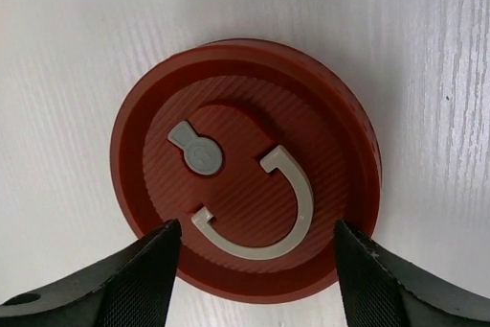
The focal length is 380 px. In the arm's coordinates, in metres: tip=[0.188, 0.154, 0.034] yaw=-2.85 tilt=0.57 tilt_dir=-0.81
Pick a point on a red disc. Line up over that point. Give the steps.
Red disc: at (255, 96)
Going straight down, the gripper lands at: (262, 213)
Gap right in the image ≈ -0.003 m
Gap up in the image ≈ 0.048 m
Image right, in the arm's axes = (cos(yaw), sin(yaw)) = (cos(-2.85), sin(-2.85)) = (-0.958, -0.287)
Image up, in the arm's axes = (-sin(yaw), cos(yaw)) = (0.287, -0.958)
Move = gap right × image right + gap up × image up = -0.003 × (-0.958, -0.287) + 0.048 × (0.287, -0.958) = (0.017, -0.045) m
Goal = tip + move = (0.188, 0.154) + (0.017, -0.045) = (0.205, 0.109) m
Length of the move = √(0.017² + (-0.045)²) = 0.048 m
Lined up to begin with (within 0.02 m)? 0.048 ≥ 0.02, so no
